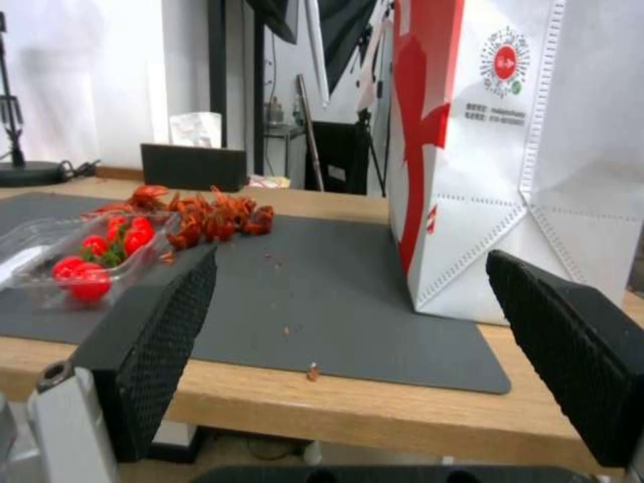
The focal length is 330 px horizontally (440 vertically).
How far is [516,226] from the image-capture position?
317 mm

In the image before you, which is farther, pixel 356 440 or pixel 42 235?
pixel 42 235

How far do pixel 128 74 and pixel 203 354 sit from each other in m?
0.760

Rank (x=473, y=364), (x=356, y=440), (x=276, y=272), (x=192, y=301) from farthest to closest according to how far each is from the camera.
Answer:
(x=276, y=272)
(x=473, y=364)
(x=356, y=440)
(x=192, y=301)

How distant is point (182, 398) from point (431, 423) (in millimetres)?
180

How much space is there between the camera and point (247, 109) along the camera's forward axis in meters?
1.385

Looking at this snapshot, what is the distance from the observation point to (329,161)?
2.868 metres

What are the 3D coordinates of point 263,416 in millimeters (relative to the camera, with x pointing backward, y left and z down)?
(-237, 44, 94)

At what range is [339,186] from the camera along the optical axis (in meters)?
2.908

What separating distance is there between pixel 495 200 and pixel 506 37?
110mm

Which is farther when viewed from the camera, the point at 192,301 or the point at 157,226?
the point at 157,226

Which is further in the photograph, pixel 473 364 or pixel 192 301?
pixel 473 364

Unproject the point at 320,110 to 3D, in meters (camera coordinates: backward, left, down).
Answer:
(-2.844, 0.030, -0.877)

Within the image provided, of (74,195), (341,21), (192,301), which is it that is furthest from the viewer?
(341,21)

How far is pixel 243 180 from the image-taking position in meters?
0.853

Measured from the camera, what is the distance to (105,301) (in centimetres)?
32.9

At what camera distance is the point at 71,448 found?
0.062 metres

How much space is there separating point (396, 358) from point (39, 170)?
2.874ft

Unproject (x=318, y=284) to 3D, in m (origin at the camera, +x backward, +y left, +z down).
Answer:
(-0.396, 0.007, 0.037)

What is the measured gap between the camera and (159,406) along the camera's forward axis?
85 mm

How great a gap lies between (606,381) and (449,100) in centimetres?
26.4

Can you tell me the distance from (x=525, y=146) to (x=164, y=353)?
329mm

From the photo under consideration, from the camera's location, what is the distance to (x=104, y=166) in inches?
34.03
